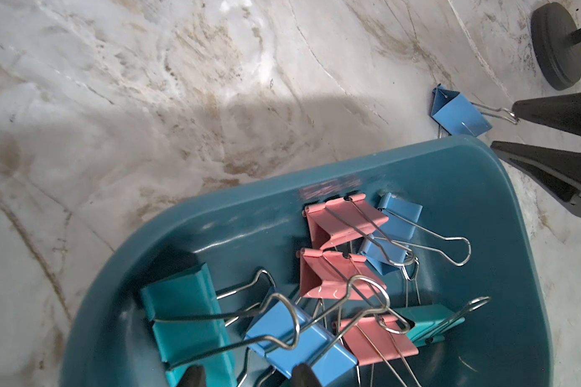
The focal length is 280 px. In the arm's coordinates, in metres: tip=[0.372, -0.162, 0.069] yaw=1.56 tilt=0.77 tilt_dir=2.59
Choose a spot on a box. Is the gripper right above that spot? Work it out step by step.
Box: pixel (440, 183)
Where the gripper would land: (220, 353)
Offset right in the image ≈ 0.145 m
Offset up in the image ≈ 0.085 m
Image right, in the arm's axes = (cos(yaw), sin(yaw)) = (cos(1.56), sin(1.56)) = (0.011, 1.000)
Image up, in the arm's axes = (-sin(yaw), cos(yaw)) = (-1.000, 0.011)
Move = offset right · image right + offset up · image up = 0.145 · (0.011, 1.000) + 0.085 · (-1.000, 0.011) = (-0.083, 0.146) m
Goal = tip + move = (0.372, -0.162) + (-0.083, 0.146) = (0.289, -0.016) m
Length of the move = √((-0.083)² + 0.146²) = 0.168 m
Lined up (within 0.02 m)? 0.168 ≥ 0.02, so no
